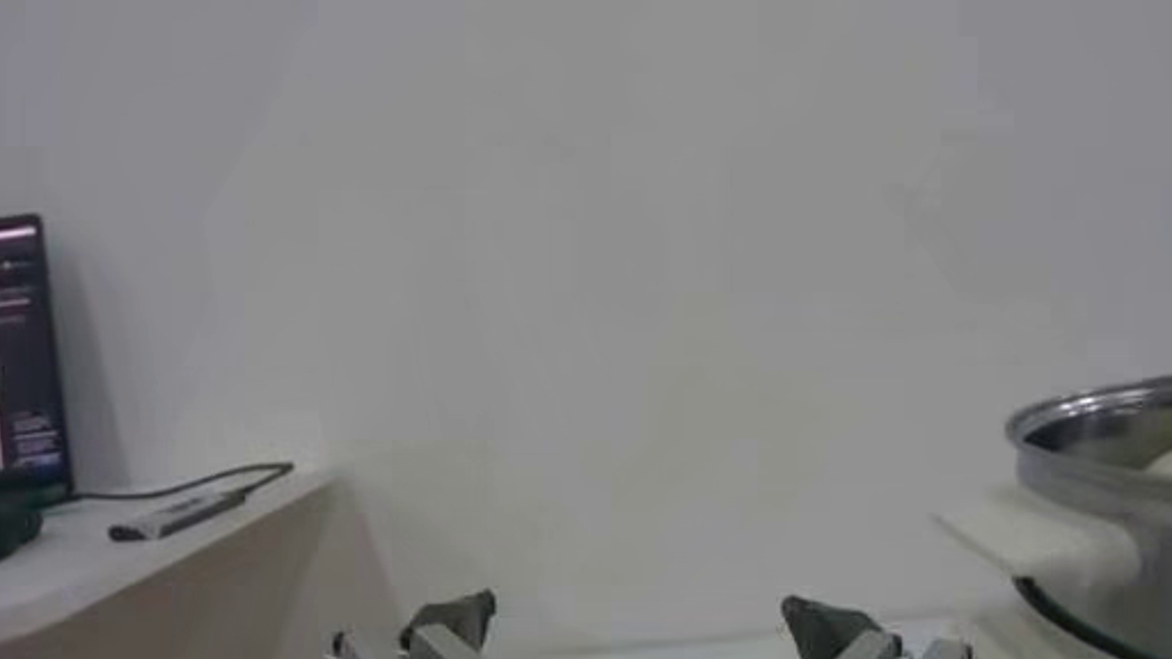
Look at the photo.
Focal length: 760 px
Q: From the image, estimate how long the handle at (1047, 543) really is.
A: 80 millimetres.
